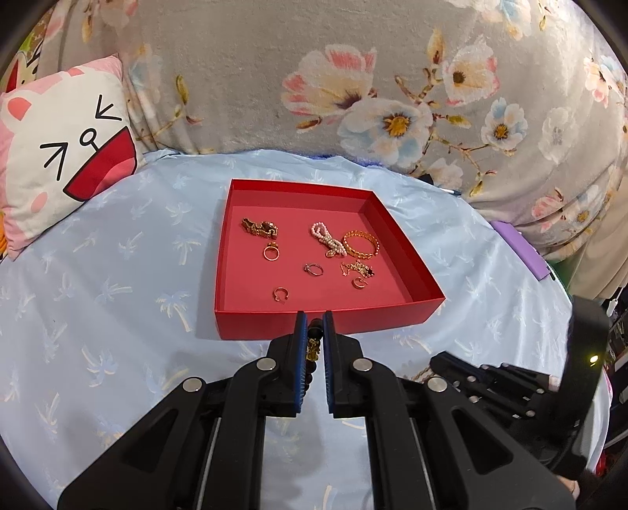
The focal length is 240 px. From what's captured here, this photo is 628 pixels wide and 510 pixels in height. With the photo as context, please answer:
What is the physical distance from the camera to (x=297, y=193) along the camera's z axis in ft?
1.256

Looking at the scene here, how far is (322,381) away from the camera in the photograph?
0.200m

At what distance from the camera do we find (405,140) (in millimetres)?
507

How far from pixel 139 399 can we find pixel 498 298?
535mm

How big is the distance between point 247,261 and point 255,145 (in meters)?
0.342

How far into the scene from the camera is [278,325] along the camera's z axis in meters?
0.203

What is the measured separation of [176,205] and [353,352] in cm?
36.0

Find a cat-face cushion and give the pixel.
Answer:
(59, 157)

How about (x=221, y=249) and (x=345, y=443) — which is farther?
(x=221, y=249)

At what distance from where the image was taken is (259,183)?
1.171ft

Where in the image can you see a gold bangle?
(360, 243)

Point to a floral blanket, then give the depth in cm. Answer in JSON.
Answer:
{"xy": [352, 77], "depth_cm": 38.5}

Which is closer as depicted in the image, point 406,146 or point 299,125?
point 299,125

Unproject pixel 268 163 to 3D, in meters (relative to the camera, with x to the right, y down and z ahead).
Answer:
(-0.094, -0.188, 0.467)

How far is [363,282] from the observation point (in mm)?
307

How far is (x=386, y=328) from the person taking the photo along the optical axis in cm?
25.8

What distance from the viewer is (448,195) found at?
533 mm

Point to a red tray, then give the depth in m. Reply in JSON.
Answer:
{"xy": [353, 321], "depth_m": 0.227}

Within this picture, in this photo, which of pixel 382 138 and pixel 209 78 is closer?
pixel 209 78

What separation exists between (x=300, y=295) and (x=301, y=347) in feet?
0.602

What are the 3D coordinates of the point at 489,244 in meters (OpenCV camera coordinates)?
(0.430, -0.025, 0.481)
